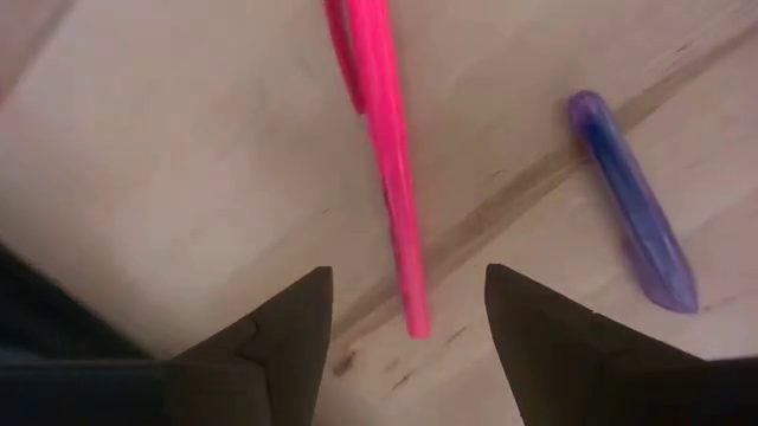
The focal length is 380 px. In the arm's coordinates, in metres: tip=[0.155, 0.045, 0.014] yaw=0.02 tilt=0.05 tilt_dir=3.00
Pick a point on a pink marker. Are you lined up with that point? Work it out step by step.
Pink marker: at (387, 166)
Where the gripper would land: (409, 244)
Offset right in the image ~ -0.007 m
Offset up in the image ~ 0.028 m
Image right, in the arm's axes = (cos(yaw), sin(yaw)) = (cos(0.02), sin(0.02)) = (1.000, 0.020)
Image up, in the arm's axes = (-sin(yaw), cos(yaw)) = (-0.020, 1.000)
Move = offset right * image right + offset up * image up = -0.007 * (1.000, 0.020) + 0.028 * (-0.020, 1.000) = (-0.008, 0.028) m
Target = tip + move = (0.155, 0.045) + (-0.008, 0.028) = (0.147, 0.073) m
Distance to move = sqrt((-0.008)**2 + 0.028**2) = 0.029 m
Lined up (within 0.02 m)? 0.029 >= 0.02, so no
